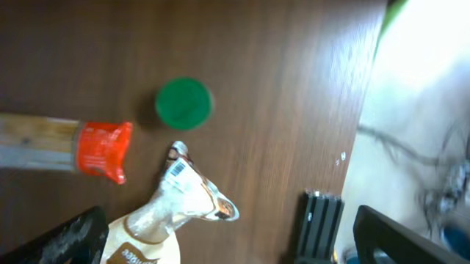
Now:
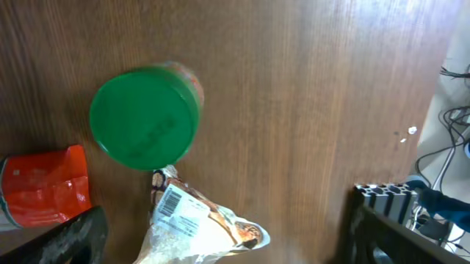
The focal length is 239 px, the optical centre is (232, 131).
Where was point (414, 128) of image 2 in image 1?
[344, 155]
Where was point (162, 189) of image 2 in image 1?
[174, 159]
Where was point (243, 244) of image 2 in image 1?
[219, 214]
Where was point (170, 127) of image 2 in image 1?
[197, 107]
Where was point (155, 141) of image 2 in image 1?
[187, 113]
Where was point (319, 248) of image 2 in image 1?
[275, 241]
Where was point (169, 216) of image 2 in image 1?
[175, 176]
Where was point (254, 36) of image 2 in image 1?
[250, 79]
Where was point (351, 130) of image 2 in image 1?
[303, 148]
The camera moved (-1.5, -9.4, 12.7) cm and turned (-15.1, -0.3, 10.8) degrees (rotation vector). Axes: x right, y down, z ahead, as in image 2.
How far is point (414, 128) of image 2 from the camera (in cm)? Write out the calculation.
In image 1: (344, 155)
Lens distortion: small
With the camera's turn undone = (344, 155) rotated by (15.1, 0.3, -10.8) degrees = (344, 70)
Shift in x = 344 - 414 = -70 px
Pixels from centre = 344 - 232 = 112 px
Depth = (focal length * move right - pixels from centre * move ahead) / shift = (239 * (-1.5) - 112 * 12.7) / (-70) = (-358.5 - 1422.4) / (-70) = -1780.9 / (-70) = 25.4 cm
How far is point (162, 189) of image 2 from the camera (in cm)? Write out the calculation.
In image 1: (174, 159)
Lens distortion: small
With the camera's turn undone = (174, 159) rotated by (15.1, 0.3, -10.8) degrees = (176, 106)
Shift in y = 106 - 189 = -83 px
Pixels from centre = 106 - 131 = -25 px
Depth = (focal length * move down - pixels from centre * move ahead) / shift = (239 * (-9.4) - (-25) * 12.7) / (-83) = (-2246.6 - (-317.5)) / (-83) = -1929.1 / (-83) = 23.2 cm
